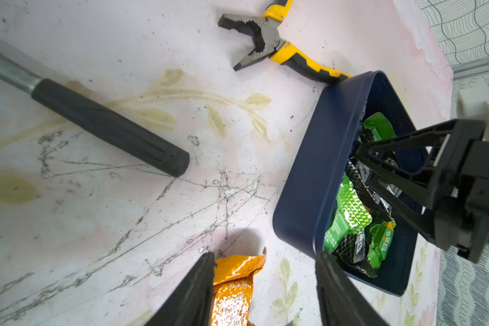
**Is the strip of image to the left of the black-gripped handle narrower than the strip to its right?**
Yes.

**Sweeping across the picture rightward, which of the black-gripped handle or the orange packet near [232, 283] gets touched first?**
The black-gripped handle.

